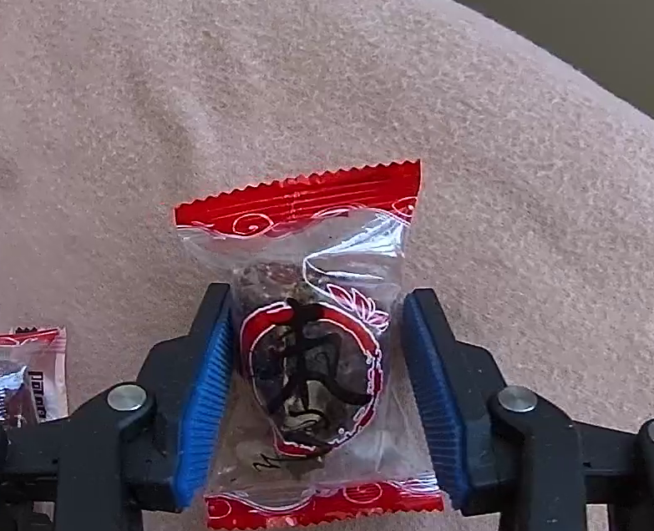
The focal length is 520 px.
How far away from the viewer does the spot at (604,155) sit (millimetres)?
around 129 millimetres
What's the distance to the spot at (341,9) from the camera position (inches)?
around 5.5 inches
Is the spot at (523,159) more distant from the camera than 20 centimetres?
no
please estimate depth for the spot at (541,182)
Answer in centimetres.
around 13.0 centimetres
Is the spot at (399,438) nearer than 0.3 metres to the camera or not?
yes
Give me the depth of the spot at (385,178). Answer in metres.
around 0.115 metres
